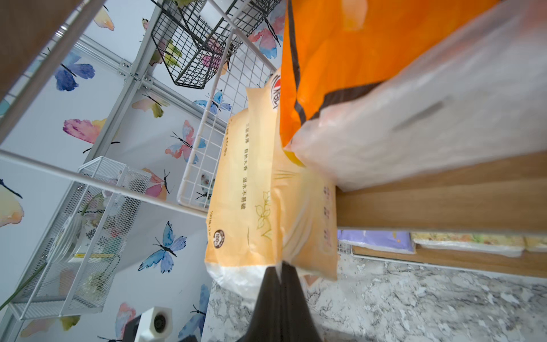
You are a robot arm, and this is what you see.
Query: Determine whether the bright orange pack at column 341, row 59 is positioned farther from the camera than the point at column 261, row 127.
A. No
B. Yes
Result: A. No
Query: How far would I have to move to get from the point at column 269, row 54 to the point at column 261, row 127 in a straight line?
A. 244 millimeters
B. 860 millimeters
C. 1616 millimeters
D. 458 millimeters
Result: D. 458 millimeters
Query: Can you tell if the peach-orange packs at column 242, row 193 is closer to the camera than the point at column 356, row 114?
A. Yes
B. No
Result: B. No
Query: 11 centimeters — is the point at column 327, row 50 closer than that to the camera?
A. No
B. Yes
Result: B. Yes
